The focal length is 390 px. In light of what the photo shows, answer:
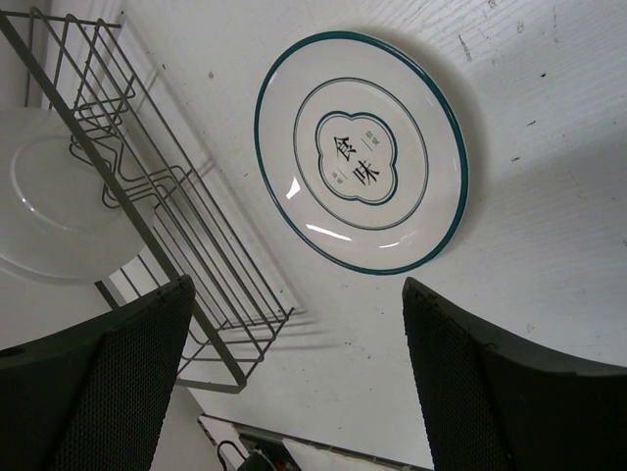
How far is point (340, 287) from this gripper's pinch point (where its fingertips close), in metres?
0.236

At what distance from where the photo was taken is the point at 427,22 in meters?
0.216

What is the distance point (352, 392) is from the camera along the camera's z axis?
465 mm

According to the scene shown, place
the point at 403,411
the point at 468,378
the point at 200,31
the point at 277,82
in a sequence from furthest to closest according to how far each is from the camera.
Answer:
the point at 403,411
the point at 200,31
the point at 277,82
the point at 468,378

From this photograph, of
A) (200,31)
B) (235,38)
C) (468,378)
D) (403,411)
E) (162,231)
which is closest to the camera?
(468,378)

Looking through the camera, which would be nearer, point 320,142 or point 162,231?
point 320,142

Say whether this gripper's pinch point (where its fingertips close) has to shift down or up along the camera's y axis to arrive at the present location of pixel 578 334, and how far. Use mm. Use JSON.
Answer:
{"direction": "down", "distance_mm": 45}

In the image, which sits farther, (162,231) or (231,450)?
(231,450)

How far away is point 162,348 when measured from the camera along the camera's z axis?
11.9 centimetres

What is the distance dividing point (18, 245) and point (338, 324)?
0.324 metres

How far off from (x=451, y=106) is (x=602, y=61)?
0.074 m

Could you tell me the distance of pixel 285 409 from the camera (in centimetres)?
62.3

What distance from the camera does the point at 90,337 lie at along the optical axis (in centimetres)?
8.6

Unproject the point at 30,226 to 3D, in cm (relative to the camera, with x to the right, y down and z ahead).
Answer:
(-27.5, -1.5, 36.9)

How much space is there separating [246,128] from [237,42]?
0.072m

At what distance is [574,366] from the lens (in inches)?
2.63

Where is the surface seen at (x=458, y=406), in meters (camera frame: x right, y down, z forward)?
(0.035, 0.040, 0.091)

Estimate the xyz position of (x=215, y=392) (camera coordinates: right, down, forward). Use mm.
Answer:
(-212, 325, 820)

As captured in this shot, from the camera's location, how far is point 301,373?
20.69 inches

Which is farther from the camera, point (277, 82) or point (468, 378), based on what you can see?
point (277, 82)

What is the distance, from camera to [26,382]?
0.063m

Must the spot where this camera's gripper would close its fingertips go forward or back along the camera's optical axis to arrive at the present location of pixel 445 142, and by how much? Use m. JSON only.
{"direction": "forward", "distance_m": 0.081}

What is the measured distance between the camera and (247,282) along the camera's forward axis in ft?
1.610

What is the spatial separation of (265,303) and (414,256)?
0.247m

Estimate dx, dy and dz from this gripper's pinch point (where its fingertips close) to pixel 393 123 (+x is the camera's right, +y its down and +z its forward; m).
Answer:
(0.059, -0.095, 0.105)

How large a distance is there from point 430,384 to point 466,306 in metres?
0.202

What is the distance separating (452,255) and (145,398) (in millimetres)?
232
